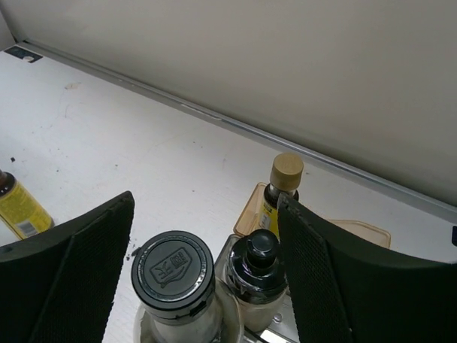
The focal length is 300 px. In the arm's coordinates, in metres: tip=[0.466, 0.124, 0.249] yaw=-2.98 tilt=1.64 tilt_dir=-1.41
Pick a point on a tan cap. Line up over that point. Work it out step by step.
Tan cap: pixel (287, 168)
Going straight down, the gripper lands at: (209, 327)
Gap right in the picture ≈ 0.071 m
Gap up in the picture ≈ 0.094 m
Picture right, in the arm's axes = (cos(yaw), sin(yaw)) = (cos(-2.98), sin(-2.98)) = (-0.987, -0.161)
Picture up, in the arm's axes = (-sin(yaw), cos(yaw)) = (0.161, -0.987)
Move = gap right · picture right + gap up · picture up = 0.071 · (-0.987, -0.161) + 0.094 · (0.161, -0.987) = (-0.055, -0.104) m
Target = tip + move = (0.466, 0.124) + (-0.055, -0.104) = (0.411, 0.020) m
Length of the move = √((-0.055)² + (-0.104)²) = 0.118 m
Lined up to begin with (within 0.02 m)? 0.118 ≥ 0.02, so no
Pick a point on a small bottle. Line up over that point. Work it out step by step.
Small bottle: pixel (7, 196)
Going straight down, the gripper lands at: (209, 327)
Gap right in the picture ≈ -0.221 m
Gap up in the picture ≈ 0.100 m
Picture right, in the arm's axes = (cos(yaw), sin(yaw)) = (cos(-2.98), sin(-2.98)) = (-0.987, -0.161)
Picture up, in the arm's axes = (-sin(yaw), cos(yaw)) = (0.161, -0.987)
Move = gap right · picture right + gap up · picture up = -0.221 · (-0.987, -0.161) + 0.100 · (0.161, -0.987) = (0.234, -0.063) m
Target = tip + move = (0.466, 0.124) + (0.234, -0.063) = (0.700, 0.061) m
Length of the move = √(0.234² + (-0.063)²) = 0.242 m
Lined up to begin with (within 0.02 m)? 0.242 ≥ 0.02, so no
